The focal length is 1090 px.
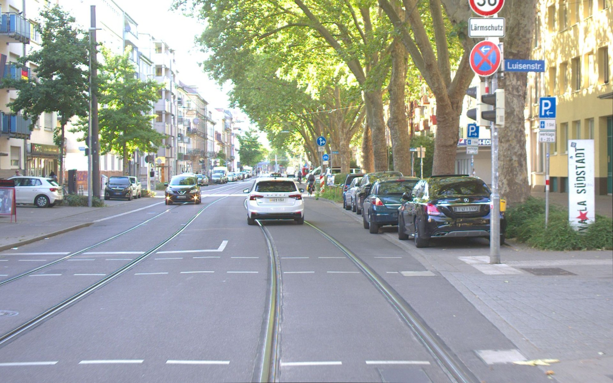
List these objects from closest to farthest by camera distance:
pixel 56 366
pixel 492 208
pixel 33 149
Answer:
pixel 56 366, pixel 492 208, pixel 33 149

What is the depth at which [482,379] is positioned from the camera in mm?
8227

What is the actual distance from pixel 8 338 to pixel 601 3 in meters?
51.5

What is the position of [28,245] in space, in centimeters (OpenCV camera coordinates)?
(-605, 127, 2395)

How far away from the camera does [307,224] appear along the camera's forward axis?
32.2 m

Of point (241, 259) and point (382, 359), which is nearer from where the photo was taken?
point (382, 359)

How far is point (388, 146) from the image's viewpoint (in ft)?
201

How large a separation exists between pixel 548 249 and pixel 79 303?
35.8 ft

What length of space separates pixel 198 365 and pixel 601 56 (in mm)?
51805

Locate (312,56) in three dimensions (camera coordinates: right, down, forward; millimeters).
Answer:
(470, -7811, 65527)

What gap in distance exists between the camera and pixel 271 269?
17648 mm

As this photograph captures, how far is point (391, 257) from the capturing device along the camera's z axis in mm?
19979

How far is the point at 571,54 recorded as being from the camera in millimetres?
61933

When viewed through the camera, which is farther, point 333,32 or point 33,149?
point 33,149

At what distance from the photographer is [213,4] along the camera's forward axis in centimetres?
5989

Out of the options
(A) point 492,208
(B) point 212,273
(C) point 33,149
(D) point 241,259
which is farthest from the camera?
(C) point 33,149

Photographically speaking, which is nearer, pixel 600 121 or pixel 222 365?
pixel 222 365

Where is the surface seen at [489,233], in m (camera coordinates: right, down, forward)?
(3.64, 0.90, 21.53)

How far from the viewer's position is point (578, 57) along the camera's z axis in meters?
60.4

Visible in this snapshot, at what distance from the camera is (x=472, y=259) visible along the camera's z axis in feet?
64.1

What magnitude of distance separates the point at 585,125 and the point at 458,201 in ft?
133

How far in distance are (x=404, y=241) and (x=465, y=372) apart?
55.0ft

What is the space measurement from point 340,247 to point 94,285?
811 cm
